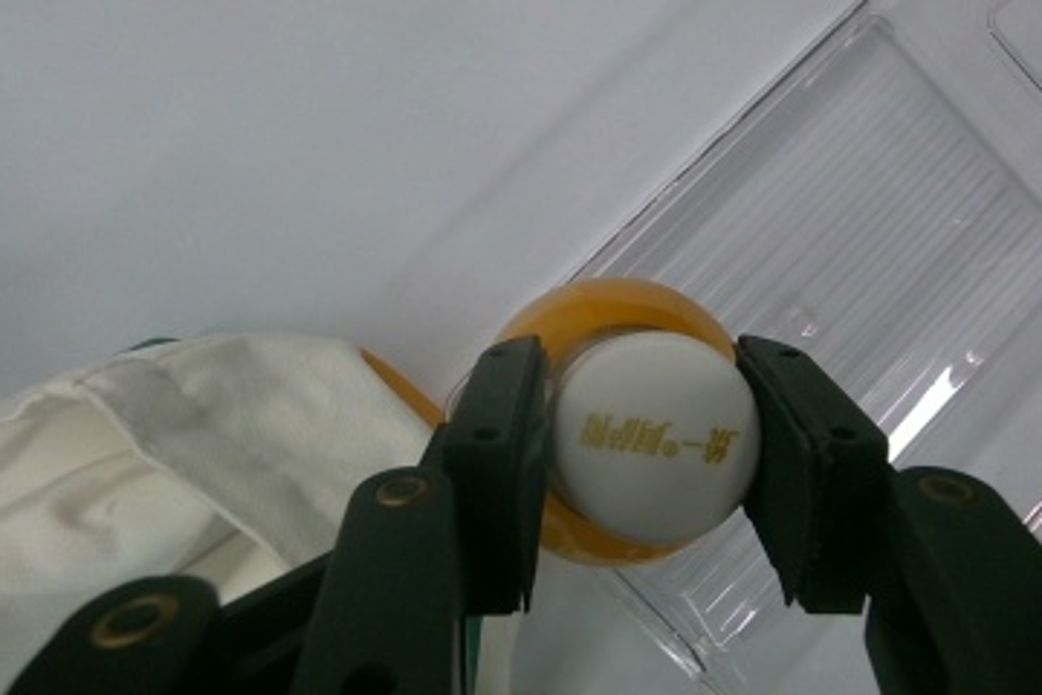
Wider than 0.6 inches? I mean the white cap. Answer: Yes.
